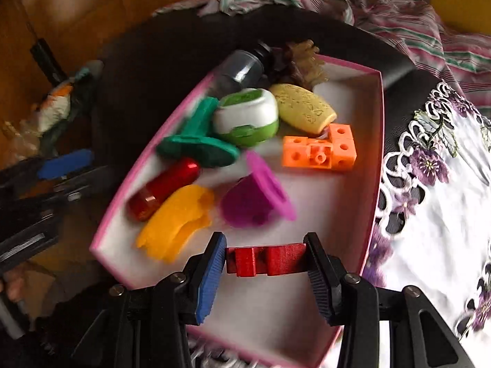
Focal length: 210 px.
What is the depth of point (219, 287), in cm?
13.8
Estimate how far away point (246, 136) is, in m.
0.158
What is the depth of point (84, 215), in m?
0.177
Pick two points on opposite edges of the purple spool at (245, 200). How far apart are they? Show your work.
Real size ≈ 4.5 cm
Opposite edges: (221, 216), (278, 181)
Size in pixels = sqrt((278 - 221)^2 + (216 - 181)^2) = 67 px
